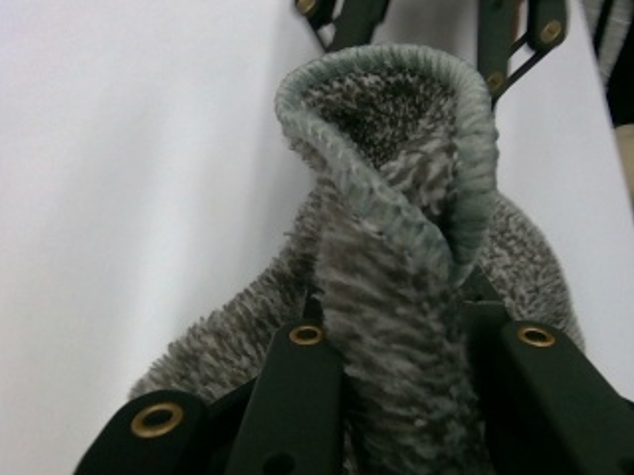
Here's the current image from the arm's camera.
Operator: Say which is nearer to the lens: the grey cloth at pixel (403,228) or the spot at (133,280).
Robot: The grey cloth at pixel (403,228)
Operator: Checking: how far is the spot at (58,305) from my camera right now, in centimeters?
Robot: About 20.5 cm
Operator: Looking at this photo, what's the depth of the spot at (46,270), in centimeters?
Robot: About 21.3 cm
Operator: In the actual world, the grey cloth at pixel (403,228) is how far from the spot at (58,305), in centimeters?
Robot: About 19.1 cm
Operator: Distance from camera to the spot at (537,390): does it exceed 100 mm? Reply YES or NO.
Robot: NO
